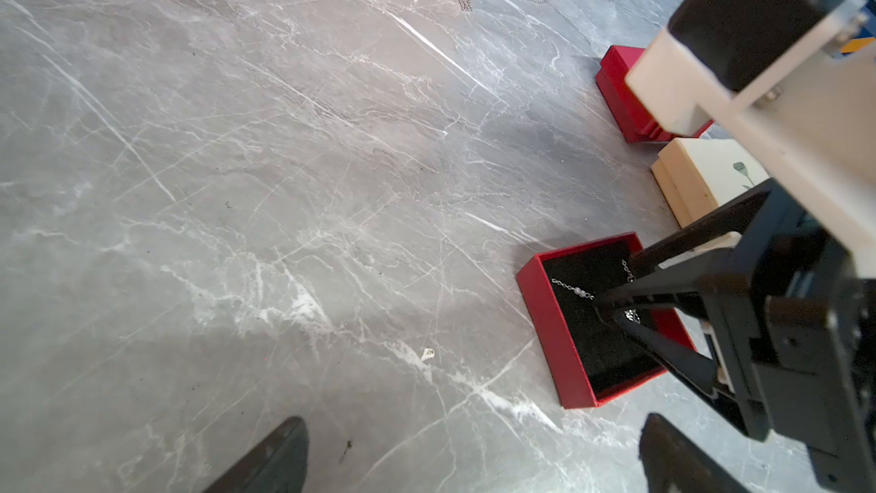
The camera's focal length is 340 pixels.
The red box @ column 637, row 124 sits 295 mm from the gripper's fingertips.
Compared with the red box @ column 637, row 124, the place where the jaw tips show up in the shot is lower.
